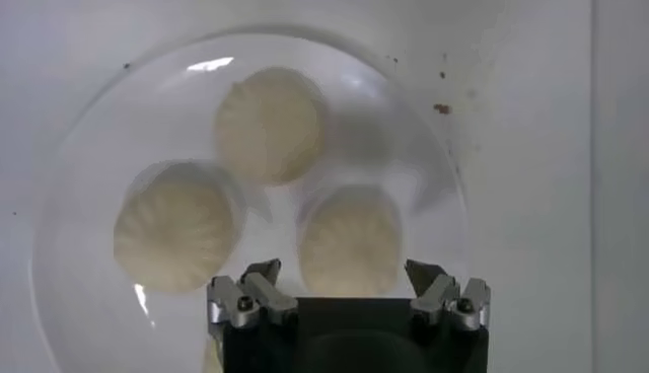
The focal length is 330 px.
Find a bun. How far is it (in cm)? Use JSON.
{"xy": [350, 240], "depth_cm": 25.9}
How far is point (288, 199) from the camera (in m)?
0.262
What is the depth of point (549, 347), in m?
0.296
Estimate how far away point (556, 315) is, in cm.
29.7
